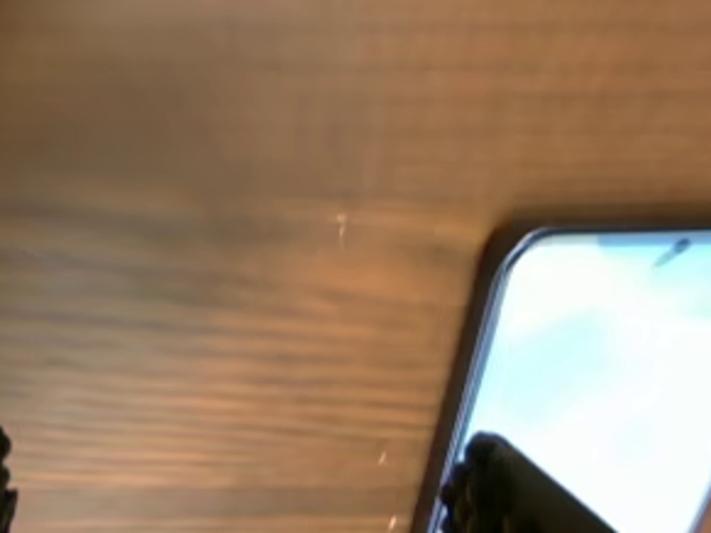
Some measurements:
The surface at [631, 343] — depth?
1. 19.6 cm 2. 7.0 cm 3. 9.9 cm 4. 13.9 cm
1
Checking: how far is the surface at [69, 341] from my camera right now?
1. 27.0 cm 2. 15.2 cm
2
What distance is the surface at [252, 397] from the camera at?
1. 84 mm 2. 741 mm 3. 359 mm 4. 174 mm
4
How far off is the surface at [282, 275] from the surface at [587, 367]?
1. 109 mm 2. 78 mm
2
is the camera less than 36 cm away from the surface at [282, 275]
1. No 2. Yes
2
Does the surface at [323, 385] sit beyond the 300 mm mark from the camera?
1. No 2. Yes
1
